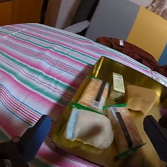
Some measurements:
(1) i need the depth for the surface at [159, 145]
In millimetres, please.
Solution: Along the camera's viewing axis, the surface at [159, 145] is 64mm out.
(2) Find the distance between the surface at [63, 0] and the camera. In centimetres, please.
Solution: The surface at [63, 0] appears at a camera distance of 108.8cm.
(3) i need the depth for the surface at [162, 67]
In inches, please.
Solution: From where the picture was taken, the surface at [162, 67] is about 30.8in away.
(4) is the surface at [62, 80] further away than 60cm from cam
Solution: No.
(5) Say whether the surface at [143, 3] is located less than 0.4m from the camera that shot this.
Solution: No.
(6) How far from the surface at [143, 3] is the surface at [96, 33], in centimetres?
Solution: A straight line from the surface at [96, 33] to the surface at [143, 3] would be 68.0cm long.
